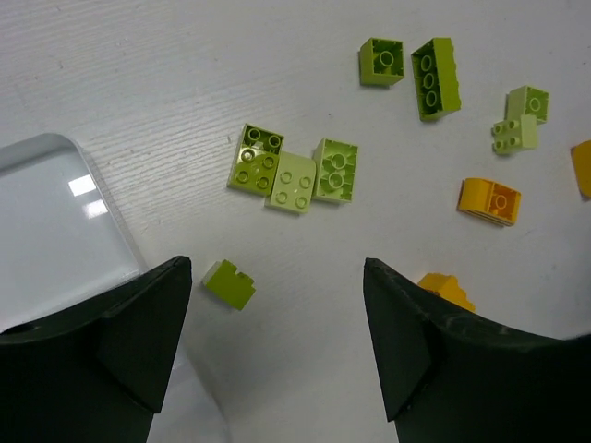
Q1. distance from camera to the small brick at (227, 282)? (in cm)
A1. 25.5 centimetres

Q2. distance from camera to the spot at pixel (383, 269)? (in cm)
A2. 12.7 centimetres

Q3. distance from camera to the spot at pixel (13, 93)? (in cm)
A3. 24.3 centimetres

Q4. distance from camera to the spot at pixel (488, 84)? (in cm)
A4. 36.6 centimetres

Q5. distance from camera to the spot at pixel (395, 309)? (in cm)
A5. 10.3 centimetres

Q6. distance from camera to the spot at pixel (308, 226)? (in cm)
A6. 30.7 centimetres

